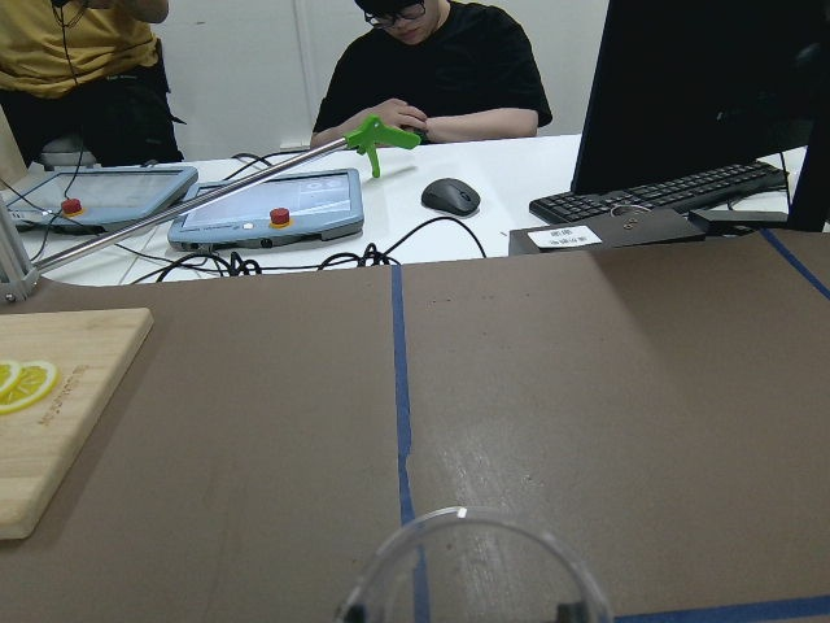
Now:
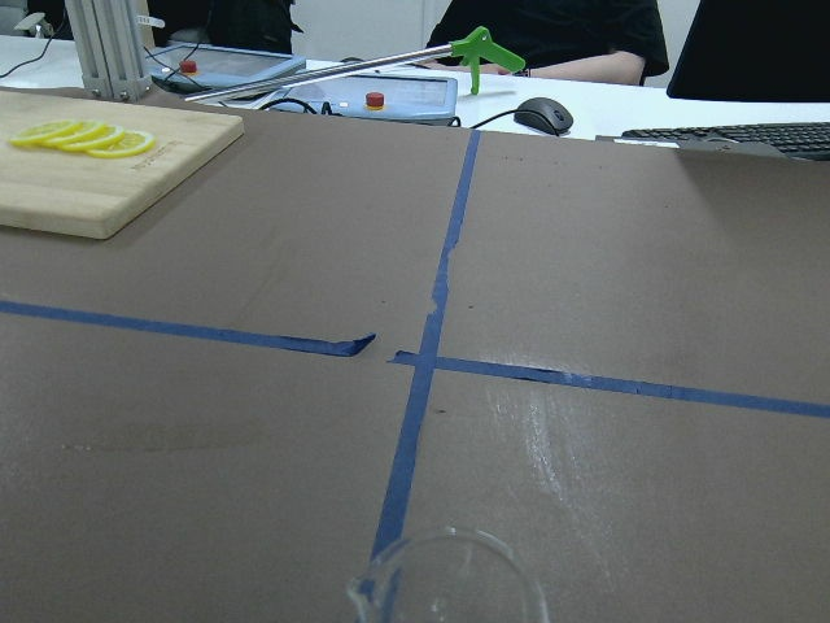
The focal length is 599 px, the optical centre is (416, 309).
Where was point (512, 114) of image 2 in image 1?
[419, 201]
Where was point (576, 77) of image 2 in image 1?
[473, 134]
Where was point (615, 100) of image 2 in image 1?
[513, 160]
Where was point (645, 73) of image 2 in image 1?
[537, 125]
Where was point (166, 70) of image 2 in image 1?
[46, 214]
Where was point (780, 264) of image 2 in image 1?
[724, 397]
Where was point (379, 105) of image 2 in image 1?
[285, 222]
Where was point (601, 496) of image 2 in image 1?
out of view
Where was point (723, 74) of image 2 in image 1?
[620, 167]
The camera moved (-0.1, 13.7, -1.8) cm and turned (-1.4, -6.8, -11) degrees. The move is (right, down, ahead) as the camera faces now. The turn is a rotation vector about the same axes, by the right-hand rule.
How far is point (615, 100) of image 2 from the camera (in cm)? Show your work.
In image 1: (513, 160)
Lens distortion: small
Without the rotation = (513, 160) rotated by (1.4, 6.8, 11) degrees = (618, 169)
Shift in y = 169 - 100 = 69 px
Pixels from centre = 169 - 309 = -140 px
Depth = (focal length * move down - pixels from centre * move ahead) / shift = (599 * 13.7 - (-140) * (-1.8)) / 69 = (8206.3 - 252) / 69 = 7954.3 / 69 = 115.3 cm
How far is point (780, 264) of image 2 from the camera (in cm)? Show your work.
In image 1: (724, 397)
Lens distortion: small
Without the rotation = (724, 397) rotated by (1.4, 6.8, 11) degrees = (795, 456)
Shift in y = 456 - 264 = 192 px
Pixels from centre = 456 - 309 = 147 px
Depth = (focal length * move down - pixels from centre * move ahead) / shift = (599 * 13.7 - 147 * (-1.8)) / 192 = (8206.3 - (-264.6)) / 192 = 8470.9 / 192 = 44.1 cm
